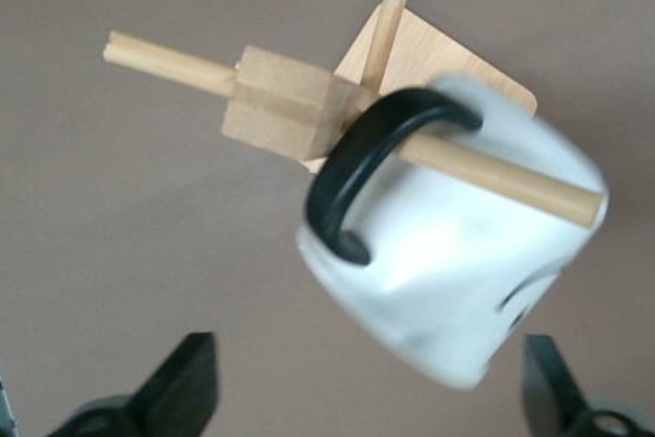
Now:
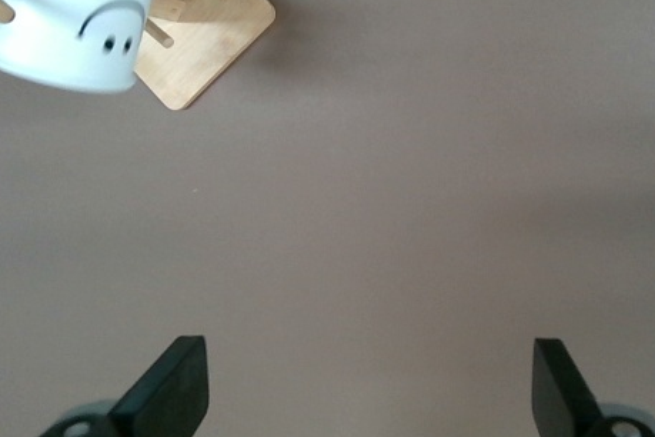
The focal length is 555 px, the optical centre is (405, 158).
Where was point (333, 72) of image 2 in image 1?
[624, 156]
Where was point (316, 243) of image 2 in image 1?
[644, 378]
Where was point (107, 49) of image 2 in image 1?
moved
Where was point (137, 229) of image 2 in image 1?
[405, 406]
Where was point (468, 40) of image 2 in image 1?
out of view
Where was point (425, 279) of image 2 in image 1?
out of view
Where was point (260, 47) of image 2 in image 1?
hidden
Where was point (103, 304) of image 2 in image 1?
out of view
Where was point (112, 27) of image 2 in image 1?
moved
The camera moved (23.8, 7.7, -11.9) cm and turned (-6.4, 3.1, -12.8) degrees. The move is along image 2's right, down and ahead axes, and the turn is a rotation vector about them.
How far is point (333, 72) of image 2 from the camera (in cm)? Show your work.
In image 1: (624, 156)
Lens distortion: small
With the camera's turn undone = (624, 156) rotated by (6.4, -3.1, 12.8) degrees = (593, 139)
Shift in x = 593 - 333 = 260 px
Pixels from centre = 593 - 405 = 188 px
Depth = (focal length · move right - pixels from centre · move ahead) / shift = (555 · 23.8 - 188 · (-11.9)) / 260 = (13209 - (-2237.2)) / 260 = 15446.2 / 260 = 59.4 cm
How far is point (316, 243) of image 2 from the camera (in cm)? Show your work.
In image 1: (644, 378)
Lens distortion: small
With the camera's turn undone = (644, 378) rotated by (6.4, -3.1, 12.8) degrees = (556, 347)
Shift in x = 556 - 316 = 240 px
Pixels from centre = 556 - 405 = 151 px
Depth = (focal length · move right - pixels from centre · move ahead) / shift = (555 · 23.8 - 151 · (-11.9)) / 240 = (13209 - (-1796.9)) / 240 = 15005.9 / 240 = 62.5 cm
